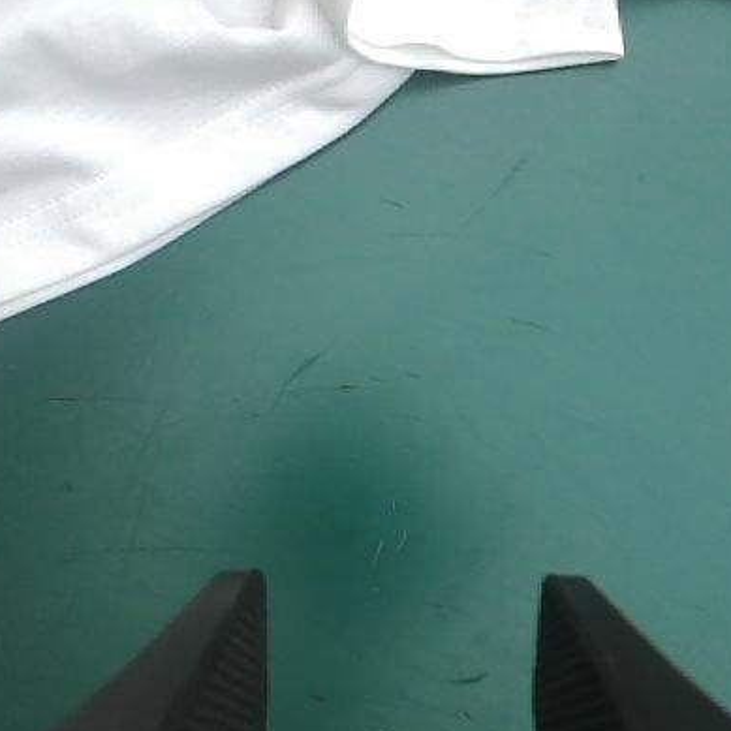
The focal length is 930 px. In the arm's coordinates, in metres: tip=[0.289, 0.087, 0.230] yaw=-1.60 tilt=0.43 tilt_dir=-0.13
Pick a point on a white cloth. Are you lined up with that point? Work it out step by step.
White cloth: at (4, 143)
Going straight down, the gripper lands at: (371, 539)
Error right in the image ≈ -0.104 m
Error up in the image ≈ 0.108 m
Image right, in the arm's axes = (cos(yaw), sin(yaw)) = (cos(-1.60), sin(-1.60)) = (-0.029, -1.000)
Image up, in the arm's axes = (-sin(yaw), cos(yaw)) = (1.000, -0.029)
Move = error right × image right + error up × image up = -0.104 × (-0.029, -1.000) + 0.108 × (1.000, -0.029) = (0.111, 0.101) m
Target = tip + move = (0.289, 0.087) + (0.111, 0.101) = (0.400, 0.188) m
Length of the move = √(0.111² + 0.101²) = 0.150 m
Lined up (within 0.02 m)? 0.150 ≥ 0.02, so no
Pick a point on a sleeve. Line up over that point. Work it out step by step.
Sleeve: at (463, 31)
Going straight down, the gripper lands at: (371, 539)
Error right in the image ≈ 0.023 m
Error up in the image ≈ 0.146 m
Image right, in the arm's axes = (cos(yaw), sin(yaw)) = (cos(-1.60), sin(-1.60)) = (-0.029, -1.000)
Image up, in the arm's axes = (-sin(yaw), cos(yaw)) = (1.000, -0.029)
Move = error right × image right + error up × image up = 0.023 × (-0.029, -1.000) + 0.146 × (1.000, -0.029) = (0.145, -0.027) m
Target = tip + move = (0.289, 0.087) + (0.145, -0.027) = (0.434, 0.060) m
Length of the move = √(0.145² + (-0.027)²) = 0.147 m
Lined up to begin with (within 0.02 m)? 0.147 ≥ 0.02, so no
